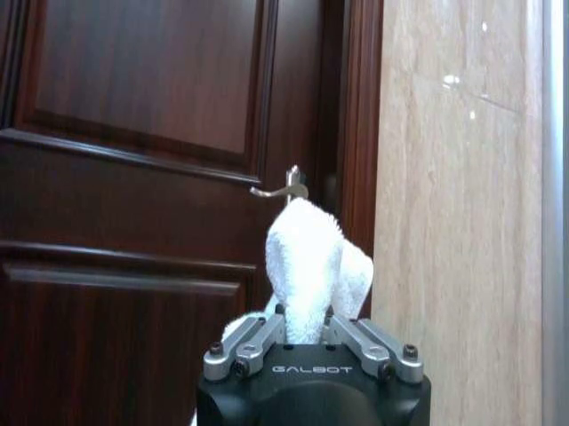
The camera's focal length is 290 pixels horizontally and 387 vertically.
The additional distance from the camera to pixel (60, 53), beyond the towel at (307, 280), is 331 millimeters.
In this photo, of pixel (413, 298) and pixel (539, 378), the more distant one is pixel (539, 378).
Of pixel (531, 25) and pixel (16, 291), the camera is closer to pixel (16, 291).
